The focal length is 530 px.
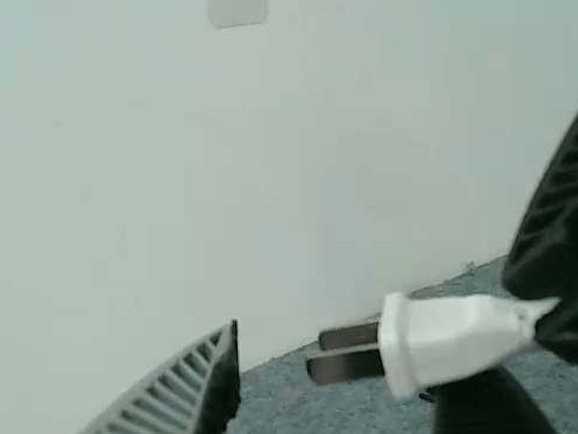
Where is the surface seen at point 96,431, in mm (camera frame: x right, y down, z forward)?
(-32, 35, 87)

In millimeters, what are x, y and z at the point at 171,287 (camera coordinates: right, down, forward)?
(-115, 70, 522)

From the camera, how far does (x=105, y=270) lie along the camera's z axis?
495 mm

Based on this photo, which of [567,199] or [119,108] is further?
[119,108]

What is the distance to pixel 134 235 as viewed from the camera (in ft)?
1.640

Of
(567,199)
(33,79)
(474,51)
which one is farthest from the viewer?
(474,51)

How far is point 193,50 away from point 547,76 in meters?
0.426

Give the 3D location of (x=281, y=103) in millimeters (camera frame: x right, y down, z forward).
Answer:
(-7, -112, 532)

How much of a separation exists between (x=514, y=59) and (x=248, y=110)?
1.074ft

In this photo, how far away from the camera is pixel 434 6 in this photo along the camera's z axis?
57.7cm

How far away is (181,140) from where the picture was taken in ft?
1.645

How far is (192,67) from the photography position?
0.495 meters

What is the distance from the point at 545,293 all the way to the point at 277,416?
41.2cm

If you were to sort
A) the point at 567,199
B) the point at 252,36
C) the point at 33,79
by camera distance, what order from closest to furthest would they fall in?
the point at 567,199, the point at 33,79, the point at 252,36

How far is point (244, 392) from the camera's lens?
52.7cm

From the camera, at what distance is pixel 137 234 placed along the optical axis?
1.644 feet

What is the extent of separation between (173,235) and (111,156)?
91mm

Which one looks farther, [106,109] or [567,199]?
[106,109]

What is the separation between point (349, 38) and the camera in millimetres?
548

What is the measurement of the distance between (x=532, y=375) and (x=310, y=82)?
0.339 m

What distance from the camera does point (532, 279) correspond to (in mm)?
104

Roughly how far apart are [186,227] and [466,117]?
13.41 inches

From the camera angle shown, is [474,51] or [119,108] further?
[474,51]
